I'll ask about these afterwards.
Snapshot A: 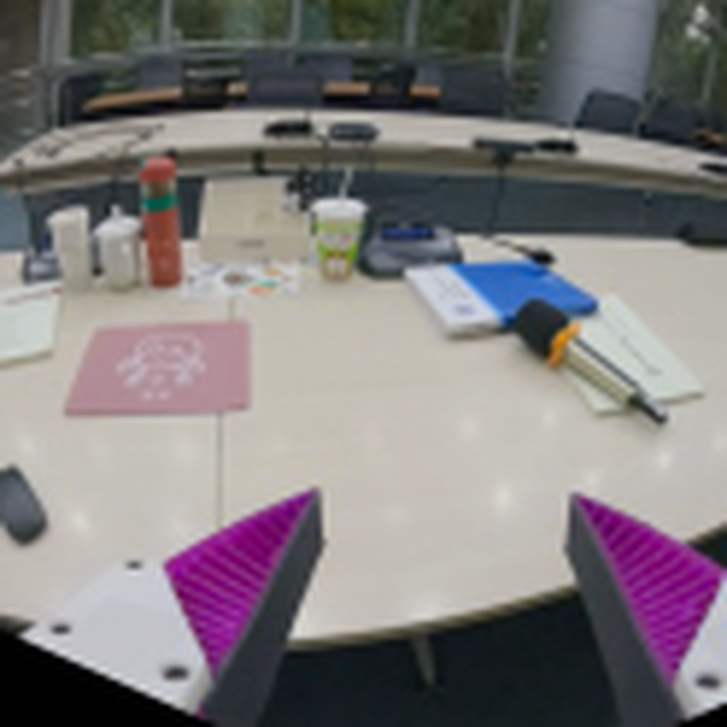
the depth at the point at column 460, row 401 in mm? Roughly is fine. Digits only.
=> 653
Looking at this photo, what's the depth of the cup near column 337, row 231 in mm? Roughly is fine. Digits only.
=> 840
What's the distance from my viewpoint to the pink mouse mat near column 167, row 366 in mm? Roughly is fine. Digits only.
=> 681
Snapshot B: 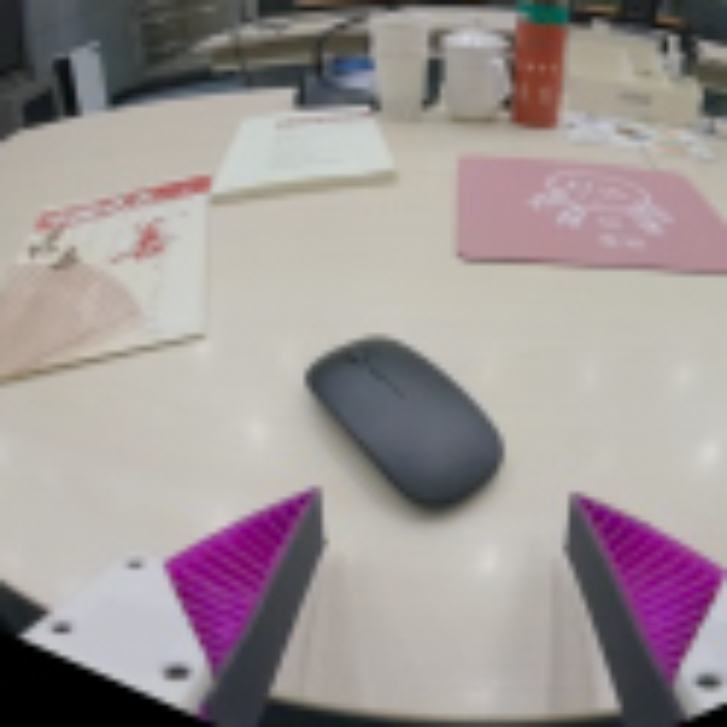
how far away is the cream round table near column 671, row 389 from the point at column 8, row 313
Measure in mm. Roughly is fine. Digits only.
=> 491
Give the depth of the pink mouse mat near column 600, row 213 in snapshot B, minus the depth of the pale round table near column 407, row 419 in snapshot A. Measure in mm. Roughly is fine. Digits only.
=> -220
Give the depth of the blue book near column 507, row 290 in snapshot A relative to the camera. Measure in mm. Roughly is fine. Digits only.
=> 855
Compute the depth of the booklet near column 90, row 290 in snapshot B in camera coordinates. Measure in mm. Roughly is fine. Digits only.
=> 365
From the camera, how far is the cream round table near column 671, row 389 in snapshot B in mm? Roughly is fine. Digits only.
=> 253
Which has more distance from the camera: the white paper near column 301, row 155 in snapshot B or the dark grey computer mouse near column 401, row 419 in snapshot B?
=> white paper
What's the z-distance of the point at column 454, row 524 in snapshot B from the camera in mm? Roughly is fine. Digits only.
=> 214
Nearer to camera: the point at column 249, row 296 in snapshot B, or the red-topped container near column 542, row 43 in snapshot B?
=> point at column 249, row 296 in snapshot B
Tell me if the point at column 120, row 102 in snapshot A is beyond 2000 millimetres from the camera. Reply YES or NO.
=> YES
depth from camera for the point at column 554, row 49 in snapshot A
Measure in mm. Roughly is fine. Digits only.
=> 3667
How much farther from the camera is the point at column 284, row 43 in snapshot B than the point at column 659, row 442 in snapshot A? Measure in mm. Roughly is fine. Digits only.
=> 1008
